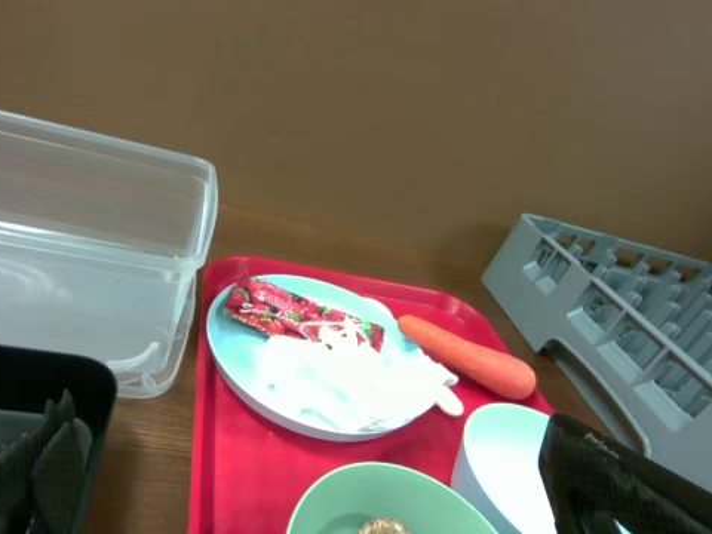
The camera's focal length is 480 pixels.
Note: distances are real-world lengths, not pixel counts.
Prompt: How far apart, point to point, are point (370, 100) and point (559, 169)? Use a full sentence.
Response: The vector from point (370, 100) to point (559, 169) has a length of 10.7 inches.

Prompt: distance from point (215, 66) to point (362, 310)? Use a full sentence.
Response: Taking depth into account, point (215, 66) and point (362, 310) are 12.3 inches apart.

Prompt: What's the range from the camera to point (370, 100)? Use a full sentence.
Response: Judging by eye, point (370, 100) is 22.2 inches from the camera.

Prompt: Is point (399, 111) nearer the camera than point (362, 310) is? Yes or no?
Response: No.

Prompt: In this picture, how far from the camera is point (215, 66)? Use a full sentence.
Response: From where the picture was taken, point (215, 66) is about 20.3 inches away.

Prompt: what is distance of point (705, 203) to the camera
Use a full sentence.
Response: Point (705, 203) has a depth from the camera of 28.2 inches.

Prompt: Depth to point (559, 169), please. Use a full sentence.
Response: Point (559, 169) lies at roughly 25.7 inches from the camera.

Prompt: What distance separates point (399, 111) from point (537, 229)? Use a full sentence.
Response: The segment joining point (399, 111) and point (537, 229) has a length of 9.1 inches.

